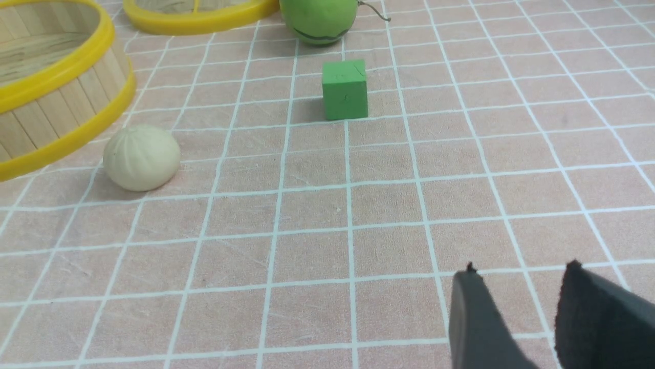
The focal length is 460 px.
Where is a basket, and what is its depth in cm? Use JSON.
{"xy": [162, 17], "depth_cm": 52.6}
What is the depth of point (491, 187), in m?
0.309
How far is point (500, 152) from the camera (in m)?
0.333
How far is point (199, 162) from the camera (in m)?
0.358
